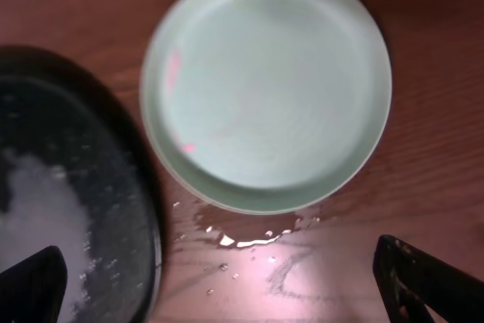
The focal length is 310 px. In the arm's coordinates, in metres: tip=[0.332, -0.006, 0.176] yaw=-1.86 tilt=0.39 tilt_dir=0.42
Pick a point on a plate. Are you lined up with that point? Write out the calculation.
Plate: pixel (266, 80)
Going straight down, the gripper lands at: (266, 166)
Gap right in the image ≈ -0.002 m
Gap up in the image ≈ 0.070 m
Image right, in the arm's axes = (cos(yaw), sin(yaw)) = (cos(-1.86), sin(-1.86)) = (-0.285, -0.958)
Image up, in the arm's axes = (-sin(yaw), cos(yaw)) = (0.958, -0.285)
Move = gap right × image right + gap up × image up = -0.002 × (-0.285, -0.958) + 0.070 × (0.958, -0.285) = (0.068, -0.018) m
Target = tip + move = (0.332, -0.006) + (0.068, -0.018) = (0.400, -0.024) m
Distance to move = √(0.068² + (-0.018)²) = 0.070 m
Lined up (within 0.02 m)? 0.070 ≥ 0.02, so no
